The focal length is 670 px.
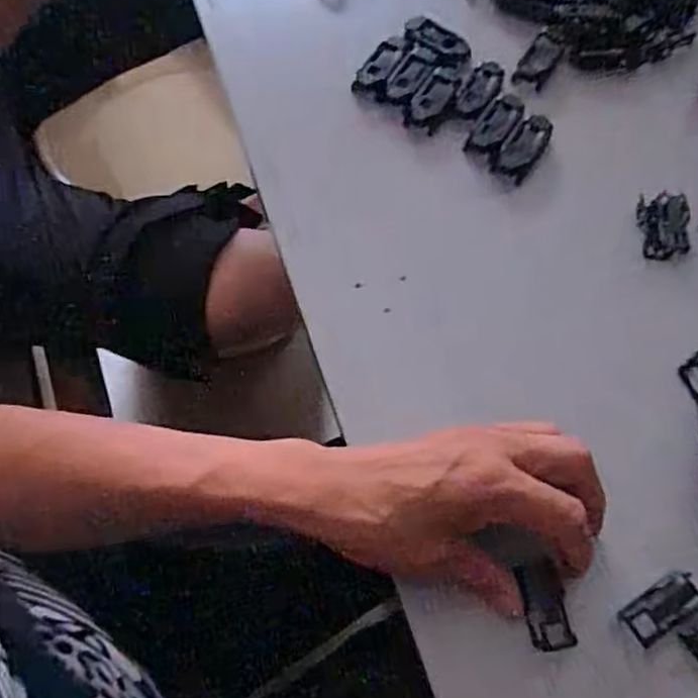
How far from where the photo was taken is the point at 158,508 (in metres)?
0.307

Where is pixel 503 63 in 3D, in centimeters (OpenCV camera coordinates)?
(10.5, -19.4, 45.9)

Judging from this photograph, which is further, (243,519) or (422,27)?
(422,27)

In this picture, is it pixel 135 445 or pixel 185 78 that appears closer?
pixel 135 445

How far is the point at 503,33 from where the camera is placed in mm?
477

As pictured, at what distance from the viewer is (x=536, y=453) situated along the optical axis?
298mm

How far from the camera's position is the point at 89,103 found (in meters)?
0.880

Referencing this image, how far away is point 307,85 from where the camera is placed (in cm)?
46.3

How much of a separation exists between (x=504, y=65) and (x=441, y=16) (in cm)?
6.2

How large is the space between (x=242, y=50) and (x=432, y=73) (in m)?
0.137

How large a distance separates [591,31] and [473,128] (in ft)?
0.419

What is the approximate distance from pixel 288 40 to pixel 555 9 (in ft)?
0.626

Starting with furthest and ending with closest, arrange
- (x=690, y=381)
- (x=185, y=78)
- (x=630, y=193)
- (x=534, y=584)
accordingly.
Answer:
(x=185, y=78), (x=630, y=193), (x=690, y=381), (x=534, y=584)

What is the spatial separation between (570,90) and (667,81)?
0.071 m

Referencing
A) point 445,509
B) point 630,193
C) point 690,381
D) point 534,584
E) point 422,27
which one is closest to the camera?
point 445,509

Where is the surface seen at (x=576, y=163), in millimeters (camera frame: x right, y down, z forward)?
(145, -118, 429)

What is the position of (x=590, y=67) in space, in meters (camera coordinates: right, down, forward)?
(0.167, -0.195, 0.468)

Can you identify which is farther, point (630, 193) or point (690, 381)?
point (630, 193)

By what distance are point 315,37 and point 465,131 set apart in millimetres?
135

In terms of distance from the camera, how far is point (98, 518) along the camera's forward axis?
1.006ft

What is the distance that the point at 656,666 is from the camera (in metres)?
0.309

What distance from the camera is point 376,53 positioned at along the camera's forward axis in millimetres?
469

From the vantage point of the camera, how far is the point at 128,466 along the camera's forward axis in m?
0.315
